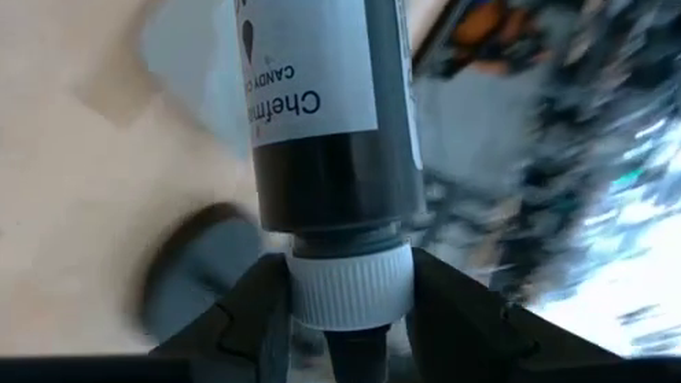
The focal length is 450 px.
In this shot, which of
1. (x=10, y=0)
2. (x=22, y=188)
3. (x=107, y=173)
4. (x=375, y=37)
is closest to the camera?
(x=375, y=37)

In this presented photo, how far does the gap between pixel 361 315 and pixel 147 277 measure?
0.358 metres

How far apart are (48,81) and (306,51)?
0.756ft

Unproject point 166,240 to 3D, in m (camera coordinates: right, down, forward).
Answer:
(-0.159, 0.045, 0.393)

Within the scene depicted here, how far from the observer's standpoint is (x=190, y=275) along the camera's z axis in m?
0.400

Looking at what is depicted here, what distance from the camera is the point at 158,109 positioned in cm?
32.0

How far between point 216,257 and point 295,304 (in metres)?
0.355

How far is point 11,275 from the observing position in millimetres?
277

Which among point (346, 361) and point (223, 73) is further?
point (223, 73)

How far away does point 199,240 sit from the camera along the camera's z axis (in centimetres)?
39.4

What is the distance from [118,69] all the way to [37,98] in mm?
54

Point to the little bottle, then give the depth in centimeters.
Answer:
(323, 118), 8.5 centimeters

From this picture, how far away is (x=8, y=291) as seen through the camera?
280mm

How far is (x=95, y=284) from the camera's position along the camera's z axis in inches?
13.56

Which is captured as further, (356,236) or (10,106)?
(10,106)

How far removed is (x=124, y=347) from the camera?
412 mm

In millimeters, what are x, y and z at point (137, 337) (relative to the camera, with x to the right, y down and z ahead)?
(-199, 143, 420)

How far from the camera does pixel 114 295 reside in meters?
0.368
